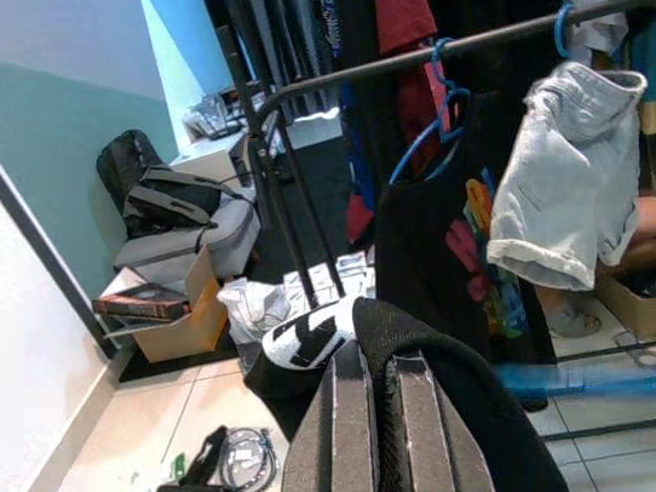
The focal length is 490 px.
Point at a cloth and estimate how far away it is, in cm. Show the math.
Pixel: (564, 211)
Edges: (553, 286), (590, 70)
Size in pixels = √((590 − 553)² + (286 − 70)²) = 219 px
Actual size ≈ 29.5 cm
Distance = focal length × actual size / size in pixels = 490 × 29.5 / 219 = 66.0 cm
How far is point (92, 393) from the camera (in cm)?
158.5
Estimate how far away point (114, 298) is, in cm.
160.0
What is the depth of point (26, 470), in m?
1.31
